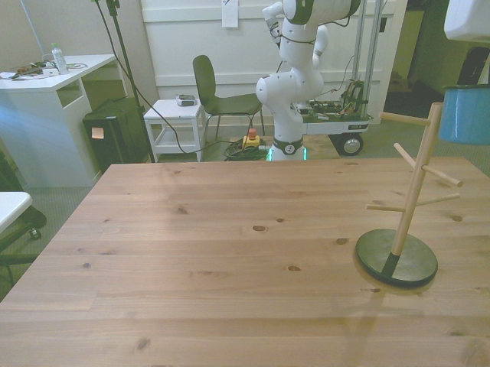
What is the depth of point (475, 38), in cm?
40.6
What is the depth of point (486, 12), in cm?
37.1
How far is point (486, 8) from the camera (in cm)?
37.0
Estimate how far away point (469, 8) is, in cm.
36.6
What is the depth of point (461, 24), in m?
0.38
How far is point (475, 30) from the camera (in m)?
0.38
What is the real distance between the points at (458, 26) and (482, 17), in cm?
2.7
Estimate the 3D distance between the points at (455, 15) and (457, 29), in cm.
1.9
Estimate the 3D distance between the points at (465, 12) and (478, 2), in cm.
1.5
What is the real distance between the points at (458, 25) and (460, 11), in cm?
1.8
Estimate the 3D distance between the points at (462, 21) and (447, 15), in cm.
3.4
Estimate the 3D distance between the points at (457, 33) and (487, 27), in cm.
3.2
